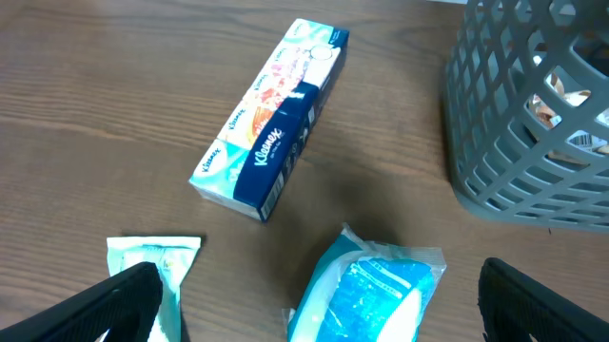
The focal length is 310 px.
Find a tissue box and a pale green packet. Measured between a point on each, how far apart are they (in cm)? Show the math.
Tissue box: at (244, 169), depth ≈ 29.5 cm
Pale green packet: at (169, 251), depth ≈ 28.4 cm
Offset across the image ≈ 10.1 cm
Depth offset = 29.5 - 28.4 = 1.1 cm
Distance = √(offset across the image² + depth offset²) = √(10.1² + 1.1²) = 10.2 cm
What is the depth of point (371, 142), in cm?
37.4
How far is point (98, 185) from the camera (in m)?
0.345
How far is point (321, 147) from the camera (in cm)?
37.0
